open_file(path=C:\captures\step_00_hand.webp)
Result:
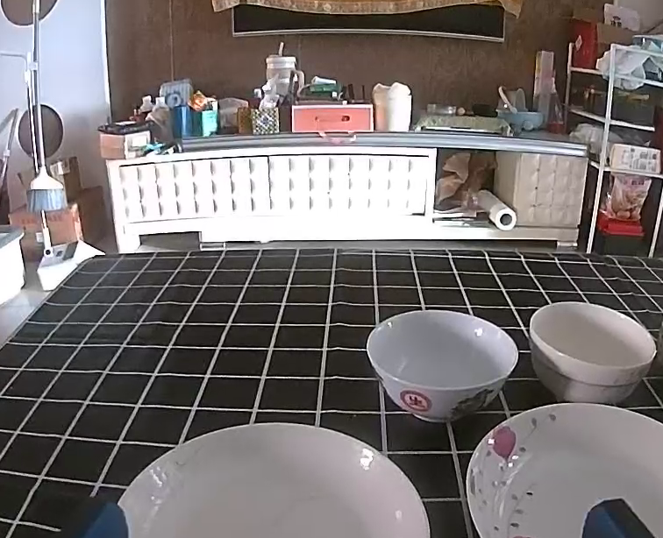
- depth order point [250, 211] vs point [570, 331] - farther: point [250, 211]
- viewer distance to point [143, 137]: 165.9 centimetres
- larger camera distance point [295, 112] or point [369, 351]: point [295, 112]
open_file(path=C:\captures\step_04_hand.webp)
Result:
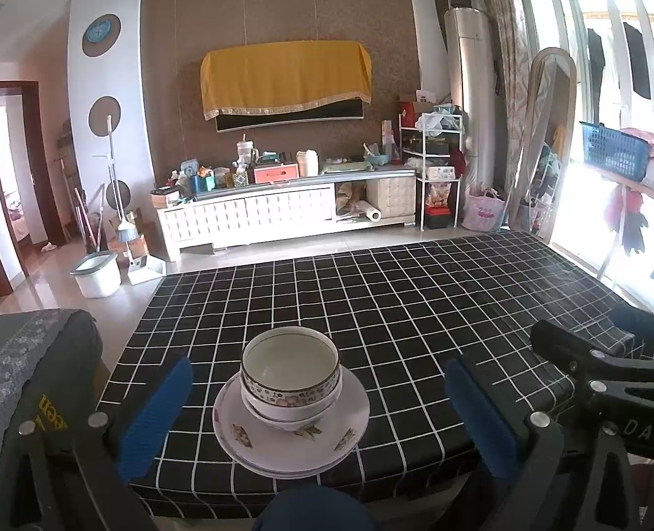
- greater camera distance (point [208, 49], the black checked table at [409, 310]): point [208, 49]
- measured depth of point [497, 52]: 145.0 centimetres
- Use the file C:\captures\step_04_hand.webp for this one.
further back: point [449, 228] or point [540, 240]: point [449, 228]
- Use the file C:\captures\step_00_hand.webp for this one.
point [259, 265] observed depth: 65.9 centimetres
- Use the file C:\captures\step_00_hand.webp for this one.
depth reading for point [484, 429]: 37.1 centimetres
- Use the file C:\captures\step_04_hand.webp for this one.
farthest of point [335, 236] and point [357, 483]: point [335, 236]
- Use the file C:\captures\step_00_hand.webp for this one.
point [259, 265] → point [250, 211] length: 115.6 centimetres
